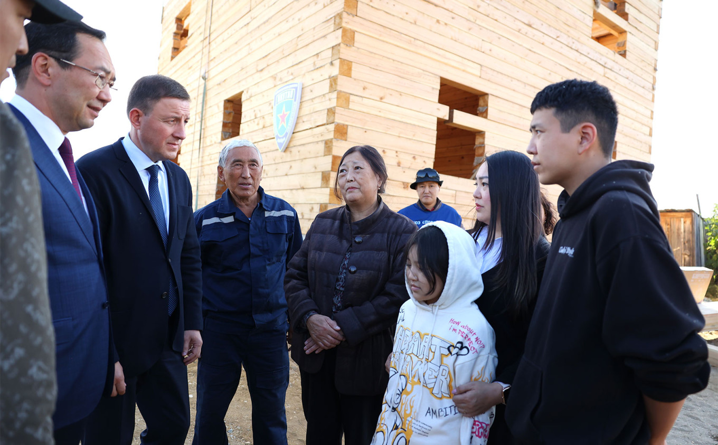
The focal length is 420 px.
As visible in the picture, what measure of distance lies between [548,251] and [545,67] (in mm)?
7226

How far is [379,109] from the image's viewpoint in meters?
5.86

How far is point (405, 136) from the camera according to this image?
6.11m

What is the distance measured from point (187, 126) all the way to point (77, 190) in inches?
388

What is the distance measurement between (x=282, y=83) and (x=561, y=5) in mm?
5769

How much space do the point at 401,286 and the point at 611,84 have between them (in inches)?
360

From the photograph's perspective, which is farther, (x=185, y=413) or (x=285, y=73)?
(x=285, y=73)

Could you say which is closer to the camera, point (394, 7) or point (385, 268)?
point (385, 268)

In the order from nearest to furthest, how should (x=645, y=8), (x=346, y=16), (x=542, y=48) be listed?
(x=346, y=16)
(x=542, y=48)
(x=645, y=8)

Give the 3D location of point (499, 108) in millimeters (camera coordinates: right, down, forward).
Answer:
(2499, -2025, 7371)

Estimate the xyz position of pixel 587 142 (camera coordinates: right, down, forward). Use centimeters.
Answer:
(83, -29, 151)

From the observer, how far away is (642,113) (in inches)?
390

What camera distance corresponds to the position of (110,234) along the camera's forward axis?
2096mm

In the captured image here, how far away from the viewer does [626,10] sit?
9.39 m

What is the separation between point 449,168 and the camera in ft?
35.5

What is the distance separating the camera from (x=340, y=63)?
5.49m

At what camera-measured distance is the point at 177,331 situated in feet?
7.69

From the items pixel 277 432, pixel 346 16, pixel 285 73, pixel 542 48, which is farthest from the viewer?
pixel 542 48

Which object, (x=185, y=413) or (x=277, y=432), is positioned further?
(x=277, y=432)

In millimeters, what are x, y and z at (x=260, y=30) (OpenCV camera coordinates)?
(-1807, -3497, 7574)

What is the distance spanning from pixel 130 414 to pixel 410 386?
1.51 m

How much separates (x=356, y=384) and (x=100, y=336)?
4.37 feet

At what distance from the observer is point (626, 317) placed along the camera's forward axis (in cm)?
120
